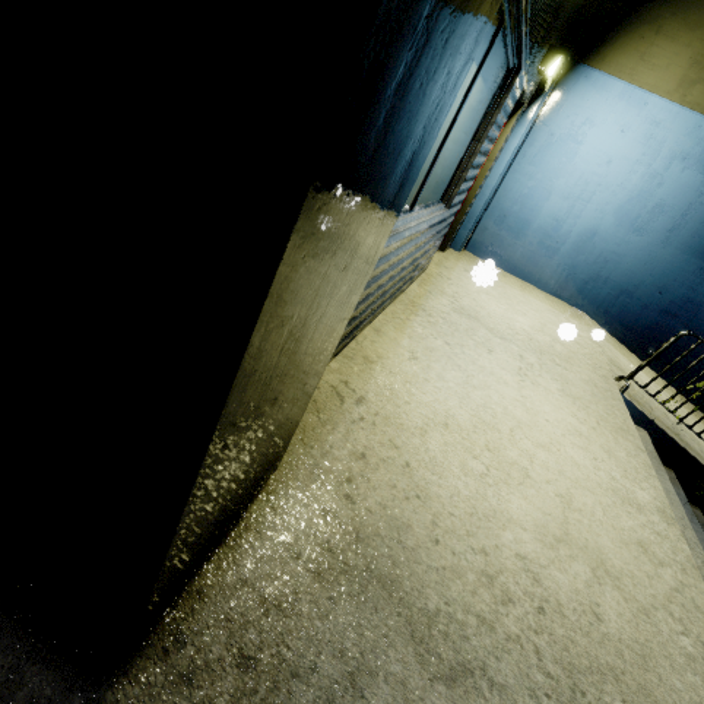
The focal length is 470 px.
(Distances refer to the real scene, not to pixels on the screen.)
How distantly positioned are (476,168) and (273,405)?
4.93 metres

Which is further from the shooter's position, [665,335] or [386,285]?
[665,335]

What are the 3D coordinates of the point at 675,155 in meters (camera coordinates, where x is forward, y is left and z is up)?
(7.32, -5.19, 3.17)

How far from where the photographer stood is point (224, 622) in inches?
64.3

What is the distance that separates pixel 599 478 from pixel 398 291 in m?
2.41

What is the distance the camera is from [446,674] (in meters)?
1.82

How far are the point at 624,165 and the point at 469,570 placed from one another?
25.6 feet

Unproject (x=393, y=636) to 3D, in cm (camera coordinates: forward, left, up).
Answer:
(185, -15, -107)

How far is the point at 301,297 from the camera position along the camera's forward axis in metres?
1.12

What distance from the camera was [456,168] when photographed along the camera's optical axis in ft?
15.7

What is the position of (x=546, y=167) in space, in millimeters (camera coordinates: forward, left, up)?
(7959, -3395, 3243)

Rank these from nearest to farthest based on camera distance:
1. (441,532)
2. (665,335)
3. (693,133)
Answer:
1. (441,532)
2. (693,133)
3. (665,335)

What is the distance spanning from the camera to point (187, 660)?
59.1 inches

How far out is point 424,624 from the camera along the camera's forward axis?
1.95 meters

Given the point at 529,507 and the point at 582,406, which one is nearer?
the point at 529,507

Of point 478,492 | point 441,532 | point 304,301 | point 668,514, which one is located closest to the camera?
point 304,301

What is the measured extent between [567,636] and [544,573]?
309mm

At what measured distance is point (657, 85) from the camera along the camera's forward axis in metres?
7.07

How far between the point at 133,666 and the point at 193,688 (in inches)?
7.3

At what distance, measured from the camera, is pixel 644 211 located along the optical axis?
772 centimetres

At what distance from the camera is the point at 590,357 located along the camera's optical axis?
20.5ft

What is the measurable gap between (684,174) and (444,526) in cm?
788

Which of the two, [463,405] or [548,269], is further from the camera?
[548,269]
